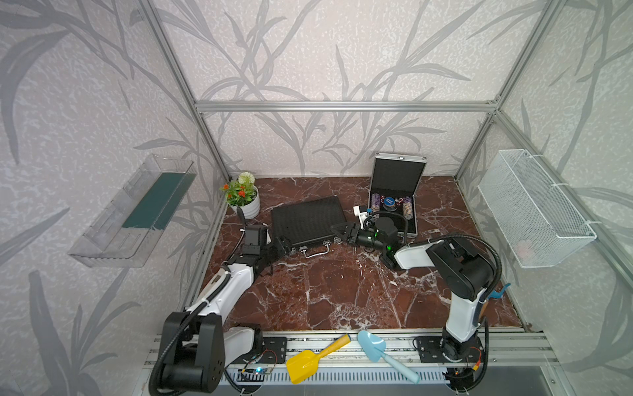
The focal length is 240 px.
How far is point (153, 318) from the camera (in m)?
0.761
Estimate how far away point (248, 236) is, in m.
0.684
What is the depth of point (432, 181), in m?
1.222
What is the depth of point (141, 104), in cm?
72.4
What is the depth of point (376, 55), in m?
0.843
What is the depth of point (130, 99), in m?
0.686
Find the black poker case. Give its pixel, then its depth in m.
(313, 222), 1.001 m
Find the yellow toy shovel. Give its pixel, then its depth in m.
(302, 365), 0.720 m
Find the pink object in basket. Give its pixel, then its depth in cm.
(522, 247), 75.3 cm
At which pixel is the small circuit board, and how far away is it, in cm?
(263, 370), 71.8 cm
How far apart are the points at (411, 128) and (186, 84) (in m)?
0.902
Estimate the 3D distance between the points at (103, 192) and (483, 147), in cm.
135.4
